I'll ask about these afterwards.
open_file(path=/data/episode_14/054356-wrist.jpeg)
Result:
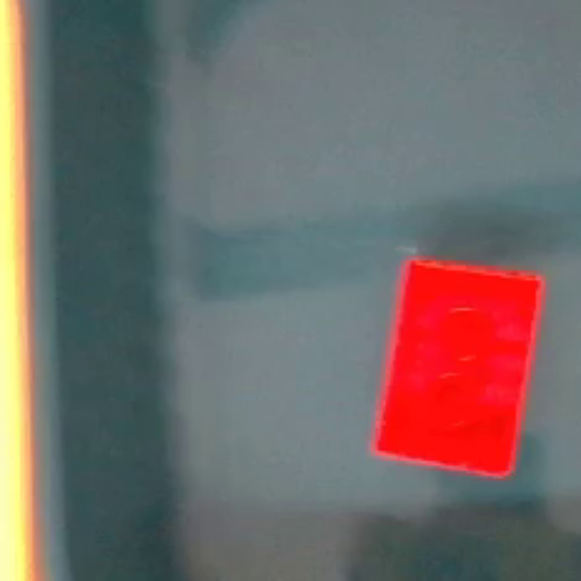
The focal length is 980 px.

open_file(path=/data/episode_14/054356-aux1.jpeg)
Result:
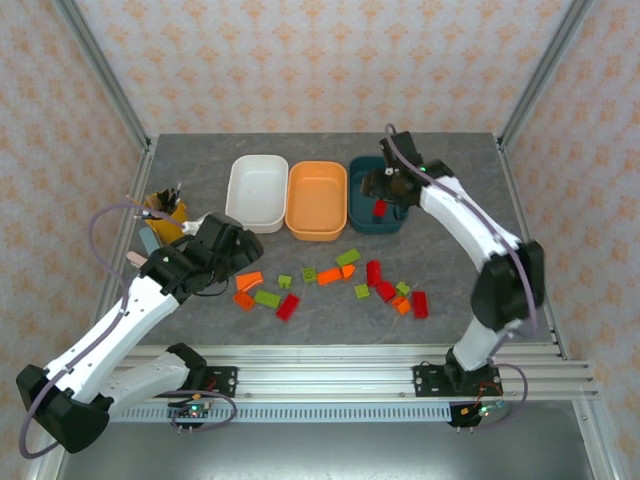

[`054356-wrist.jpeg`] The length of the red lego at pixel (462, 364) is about 4.8 cm.
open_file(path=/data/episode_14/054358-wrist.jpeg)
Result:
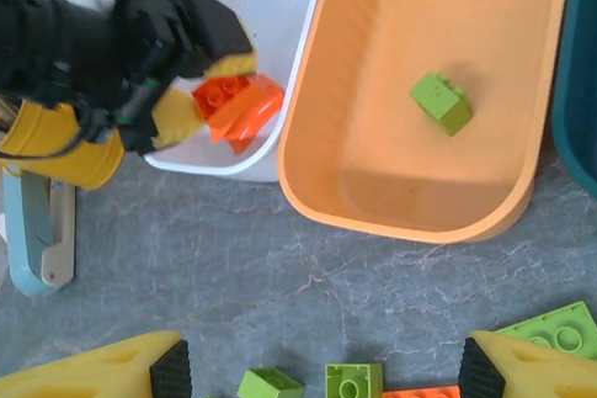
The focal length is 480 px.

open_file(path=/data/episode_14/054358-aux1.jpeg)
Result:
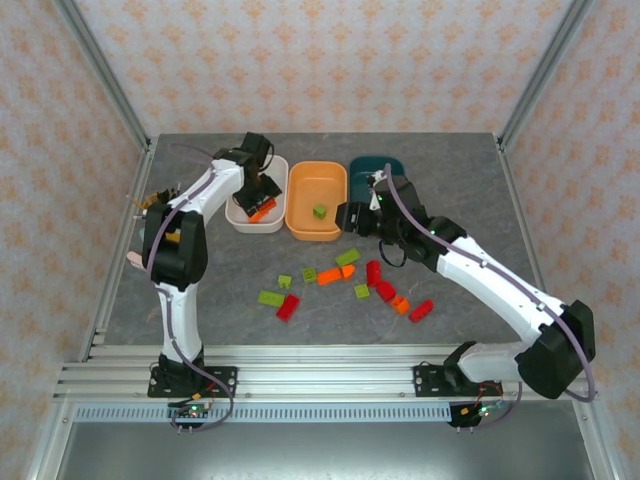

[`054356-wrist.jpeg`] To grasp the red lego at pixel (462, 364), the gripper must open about 3.4 cm.
